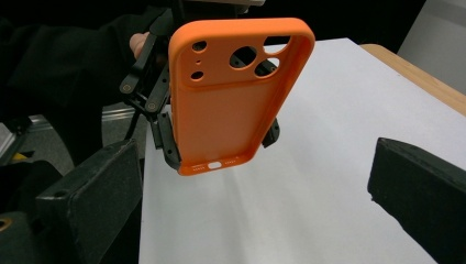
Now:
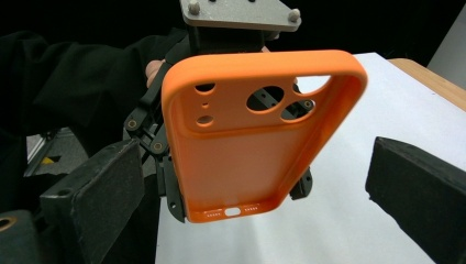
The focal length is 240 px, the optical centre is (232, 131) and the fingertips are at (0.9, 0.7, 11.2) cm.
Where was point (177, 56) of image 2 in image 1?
[161, 28]
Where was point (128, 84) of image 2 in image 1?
[105, 62]
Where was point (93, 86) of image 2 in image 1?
[70, 66]
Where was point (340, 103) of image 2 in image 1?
[297, 61]
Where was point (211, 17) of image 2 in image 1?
out of view
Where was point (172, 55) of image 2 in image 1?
[156, 27]
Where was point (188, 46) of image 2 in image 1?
[171, 19]
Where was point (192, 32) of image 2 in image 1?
[177, 6]
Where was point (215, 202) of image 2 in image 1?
[201, 157]
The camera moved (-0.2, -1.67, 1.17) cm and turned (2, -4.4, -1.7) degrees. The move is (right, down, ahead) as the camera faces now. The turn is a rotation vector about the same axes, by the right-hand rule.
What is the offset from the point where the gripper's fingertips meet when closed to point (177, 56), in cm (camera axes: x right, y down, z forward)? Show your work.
Match in image 1: (161, 28)
Lens distortion: small, but the parallax is too slight for a reliable depth
Depth ≈ 17.0 cm
Right of the camera = (x − centre x) × depth / focal length = (177 − 232) × 17.0 / 240 = -3.9 cm
Down from the camera = (y − centre y) × depth / focal length = (56 − 131) × 17.0 / 240 = -5.3 cm
Offset = (right, down, depth) − fingertips = (-3.9, -5.3, 17.0) − (0.9, 0.7, 11.2) = (-4.8, -6.0, 5.8) cm
Between the fingers? no
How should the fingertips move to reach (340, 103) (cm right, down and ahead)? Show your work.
Match in image 1: (297, 61)
Lens distortion: small
Without the rotation = (297, 61) rotated by (-2, 4.4, 1.7) degrees = (318, 71)
Shift in y = 71 − 103 = -32 px
Pixels from centre = 71 − 131 = -60 px
Depth = (focal length × move down − pixels from centre × move ahead) / shift = (240 × (-1.67) − (-60) × 1.17) / (-32) = (-400.8 − (-70.2)) / (-32) = -330.6 / (-32) = 10.3 cm
Right of the camera = (x − centre x) × depth / focal length = (340 − 232) × 10.3 / 240 = 4.6 cm
Down from the camera = (y − centre y) × depth / focal length = (103 − 131) × 10.3 / 240 = -1.2 cm
Offset = (right, down, depth) − fingertips = (4.6, -1.2, 10.3) − (0.9, 0.7, 11.2) = (3.7, -1.9, -0.9) cm
Between the fingers? no
